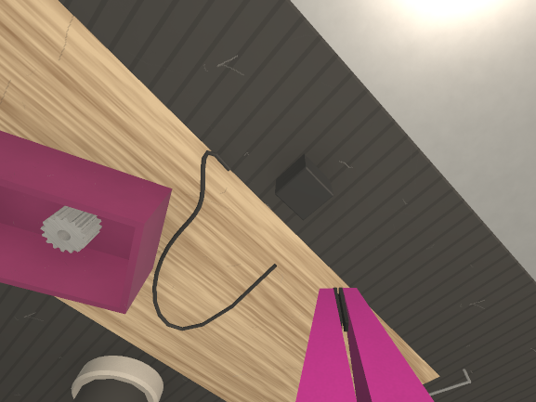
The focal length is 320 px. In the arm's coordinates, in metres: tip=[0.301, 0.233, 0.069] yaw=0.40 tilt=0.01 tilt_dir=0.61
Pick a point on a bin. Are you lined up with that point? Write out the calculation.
Bin: at (84, 192)
Spot straight below the gripper: (318, 193)
Error right in the picture ~ -0.151 m
Error up in the picture ~ 0.011 m
Picture right, in the arm's axes = (cos(yaw), sin(yaw)) = (cos(0.40), sin(0.40)) = (0.921, 0.389)
Picture up, in the arm's axes = (-sin(yaw), cos(yaw)) = (-0.389, 0.921)
Move = error right * picture right + error up * picture up = -0.151 * (0.921, 0.389) + 0.011 * (-0.389, 0.921) = (-0.143, -0.049) m
Goal = tip + move = (0.301, 0.233) + (-0.143, -0.049) = (0.158, 0.184) m
Distance to move = sqrt((-0.143)**2 + (-0.049)**2) = 0.151 m
Lined up (within 0.02 m)? 0.151 >= 0.02, so no
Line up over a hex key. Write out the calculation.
Hex key: at (453, 386)
Spot straight below the gripper: (318, 193)
Error right in the picture ~ 0.164 m
Error up in the picture ~ -0.266 m
Picture right, in the arm's axes = (cos(yaw), sin(yaw)) = (cos(0.40), sin(0.40)) = (0.921, 0.389)
Picture up, in the arm's axes = (-sin(yaw), cos(yaw)) = (-0.389, 0.921)
Move = error right * picture right + error up * picture up = 0.164 * (0.921, 0.389) + (-0.266) * (-0.389, 0.921) = (0.255, -0.181) m
Goal = tip + move = (0.301, 0.233) + (0.255, -0.181) = (0.556, 0.052) m
Distance to move = sqrt(0.255**2 + (-0.181)**2) = 0.313 m
Already lined up (within 0.02 m)? 0.313 >= 0.02, so no
